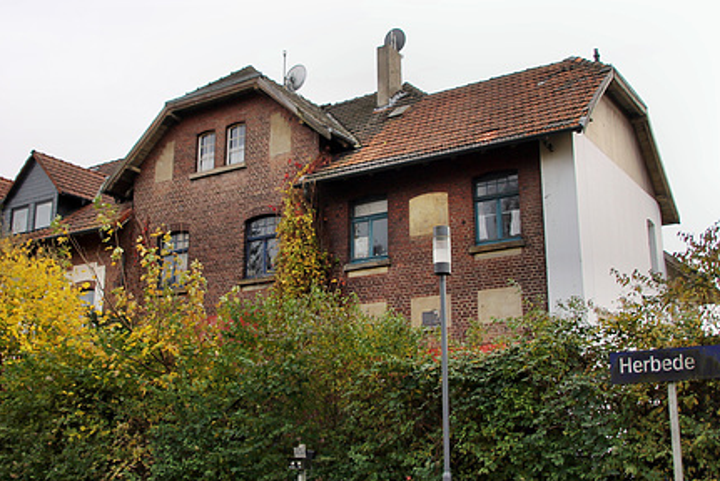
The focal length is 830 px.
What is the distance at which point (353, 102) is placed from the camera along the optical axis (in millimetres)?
24217

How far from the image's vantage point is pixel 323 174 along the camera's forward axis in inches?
764

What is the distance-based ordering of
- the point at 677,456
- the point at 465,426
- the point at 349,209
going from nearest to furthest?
the point at 677,456
the point at 465,426
the point at 349,209

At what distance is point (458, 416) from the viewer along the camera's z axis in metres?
10.1

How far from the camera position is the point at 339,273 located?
19.3 m

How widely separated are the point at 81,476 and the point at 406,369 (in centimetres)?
565

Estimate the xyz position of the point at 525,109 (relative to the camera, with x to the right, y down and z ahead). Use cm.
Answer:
(361, -287, 1826)

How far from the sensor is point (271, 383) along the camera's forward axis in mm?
11346

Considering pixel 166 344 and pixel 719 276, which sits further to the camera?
pixel 166 344

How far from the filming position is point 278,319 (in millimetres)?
12029

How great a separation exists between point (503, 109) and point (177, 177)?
9.19 m

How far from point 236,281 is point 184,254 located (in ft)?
7.06

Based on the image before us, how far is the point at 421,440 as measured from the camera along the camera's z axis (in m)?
10.4

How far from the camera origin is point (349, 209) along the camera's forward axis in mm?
19720

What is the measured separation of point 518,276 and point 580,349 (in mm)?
7414

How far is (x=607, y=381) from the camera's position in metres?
9.28

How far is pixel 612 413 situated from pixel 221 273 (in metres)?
13.5

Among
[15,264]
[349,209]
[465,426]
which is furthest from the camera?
[349,209]

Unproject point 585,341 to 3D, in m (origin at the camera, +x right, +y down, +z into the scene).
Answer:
(2.54, 1.14, 9.54)

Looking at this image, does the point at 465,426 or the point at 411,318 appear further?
the point at 411,318

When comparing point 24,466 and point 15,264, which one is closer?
point 24,466

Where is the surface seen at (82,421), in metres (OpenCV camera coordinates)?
(-4.43, 2.89, 13.10)

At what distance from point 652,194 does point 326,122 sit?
9.37 meters
